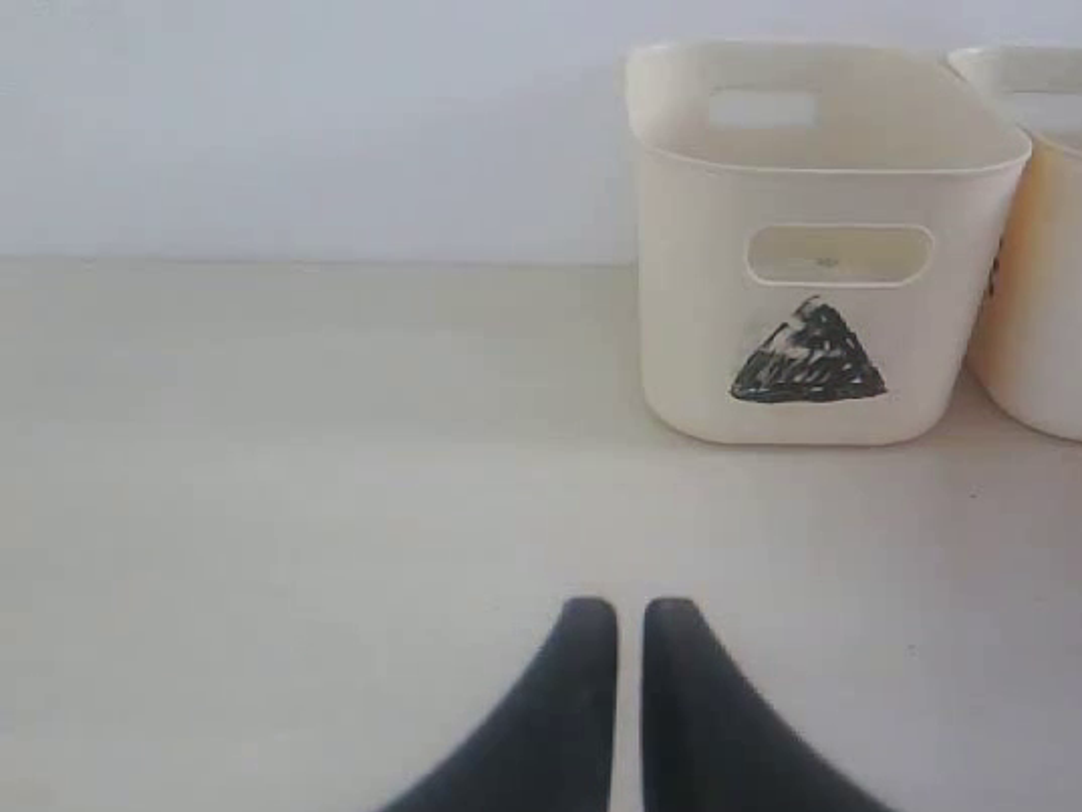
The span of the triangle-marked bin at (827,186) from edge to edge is 15.3 centimeters.
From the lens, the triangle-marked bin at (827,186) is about 39.1 centimeters away.
